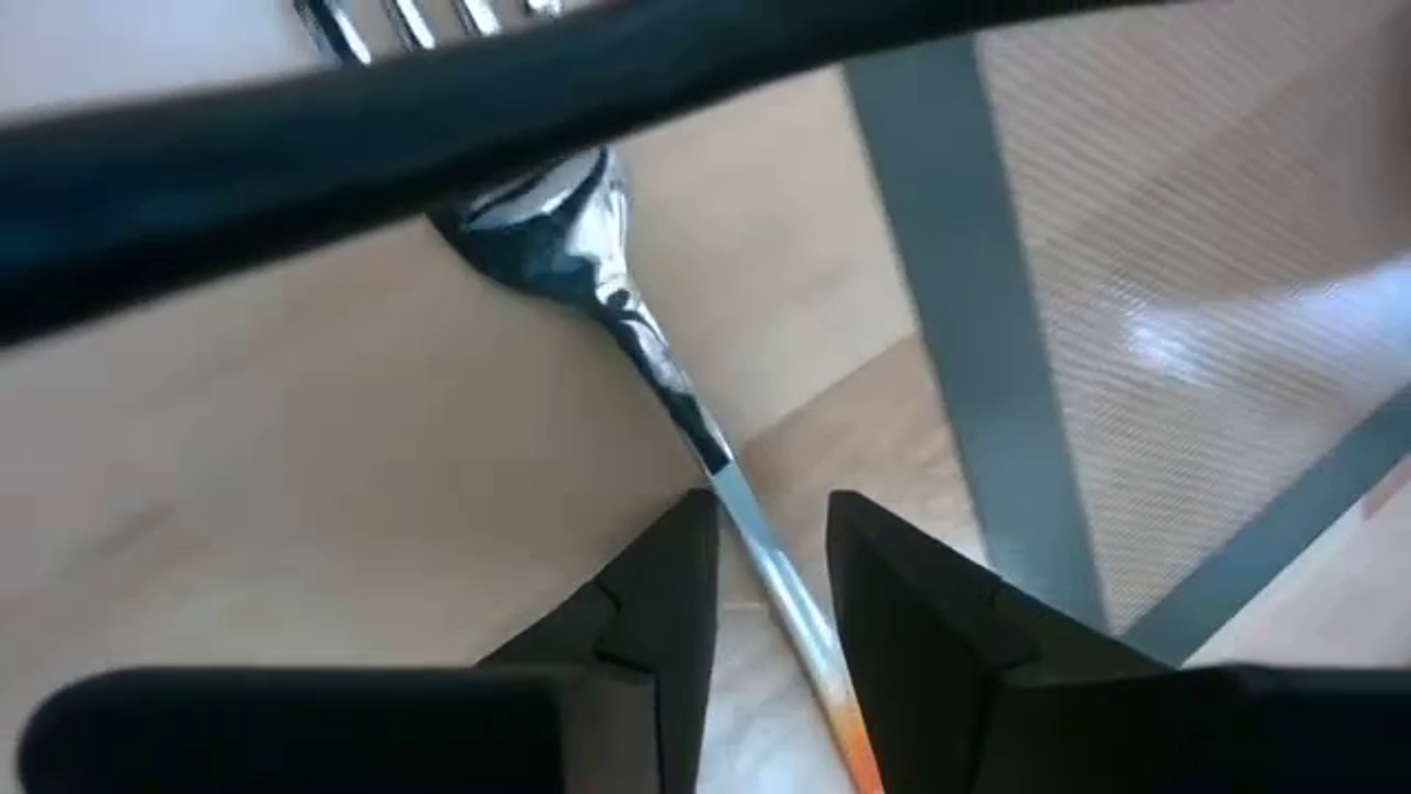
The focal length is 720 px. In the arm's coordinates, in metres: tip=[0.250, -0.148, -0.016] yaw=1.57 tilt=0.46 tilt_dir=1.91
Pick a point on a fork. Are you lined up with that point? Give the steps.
Fork: at (536, 230)
Spot straight below the gripper: (776, 529)
Gap right in the picture ≈ -0.035 m
Gap up in the picture ≈ 0.044 m
Picture right, in the arm's axes = (cos(yaw), sin(yaw)) = (cos(1.57), sin(1.57)) = (0.001, 1.000)
Picture up, in the arm's axes = (-sin(yaw), cos(yaw)) = (-1.000, 0.001)
Move = gap right * picture right + gap up * picture up = -0.035 * (0.001, 1.000) + 0.044 * (-1.000, 0.001) = (-0.044, -0.035) m
Goal = tip + move = (0.250, -0.148) + (-0.044, -0.035) = (0.206, -0.183) m
Distance to move = sqrt((-0.044)^2 + (-0.035)^2) = 0.056 m
Lined up (within 0.02 m)? 0.056 >= 0.02, so no
